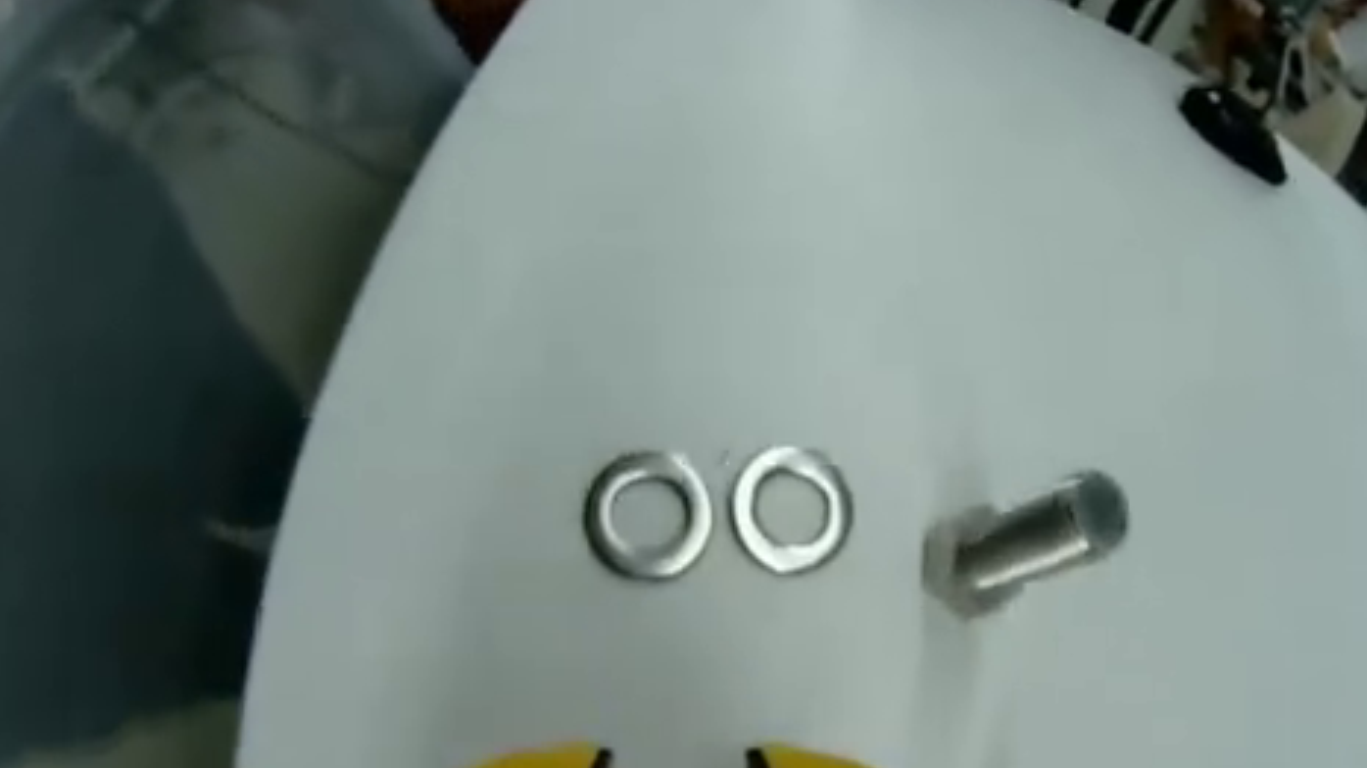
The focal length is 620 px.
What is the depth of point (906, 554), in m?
0.169
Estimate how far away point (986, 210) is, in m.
0.208
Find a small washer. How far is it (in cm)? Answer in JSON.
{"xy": [795, 463], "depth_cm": 17.7}
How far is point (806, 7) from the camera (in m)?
0.251
